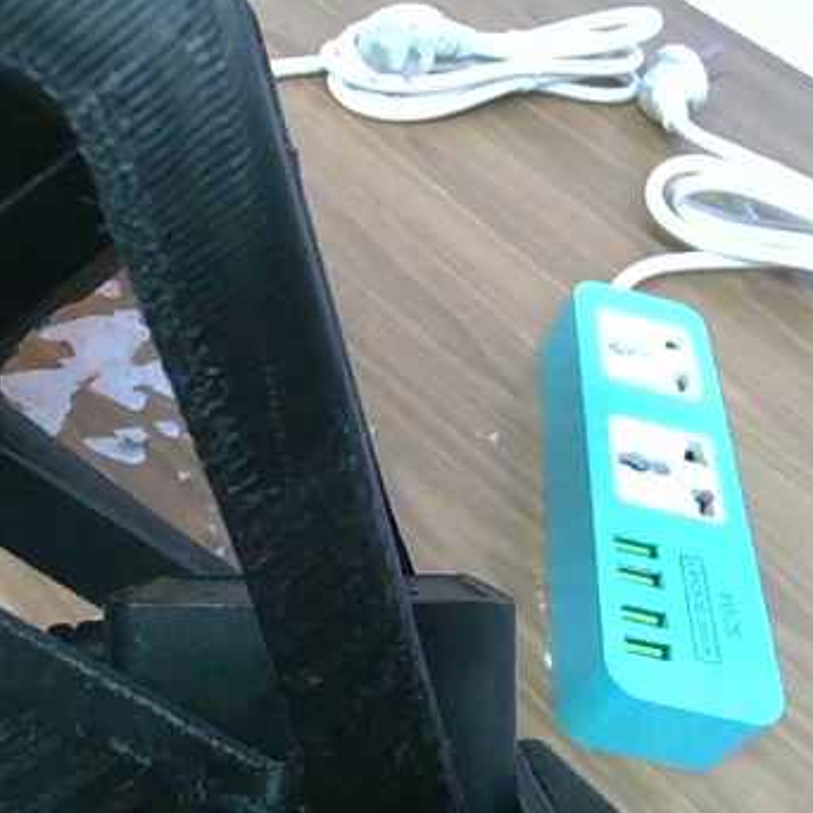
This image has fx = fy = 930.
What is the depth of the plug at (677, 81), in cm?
42.9
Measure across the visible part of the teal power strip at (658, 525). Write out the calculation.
Physical span ≈ 5.6 cm
Opposite edges: (549, 530), (748, 522)
Apparent span = √((748 - 549)² + (530 - 522)²) = 199 px
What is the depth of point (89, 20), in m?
0.050
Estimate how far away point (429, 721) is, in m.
0.067
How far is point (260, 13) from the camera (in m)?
0.453
